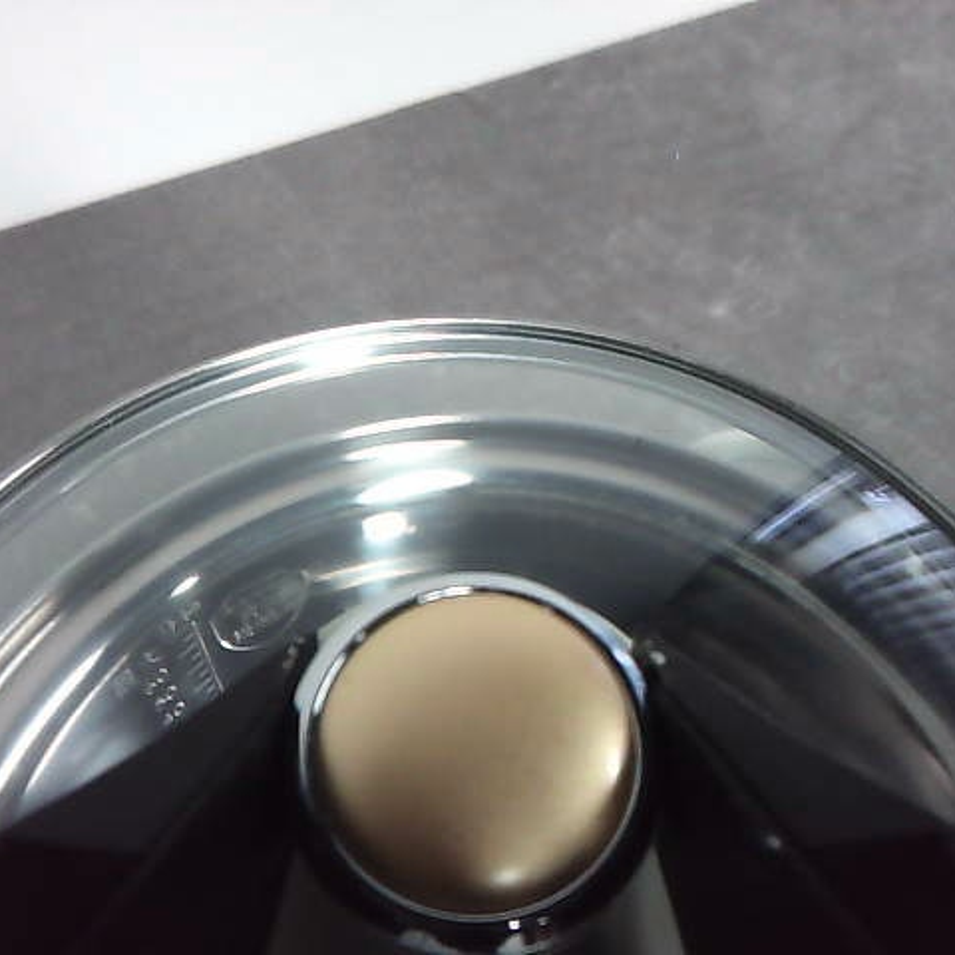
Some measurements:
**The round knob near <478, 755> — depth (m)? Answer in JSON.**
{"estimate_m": 0.098}

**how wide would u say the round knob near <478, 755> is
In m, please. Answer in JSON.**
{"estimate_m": 0.035}

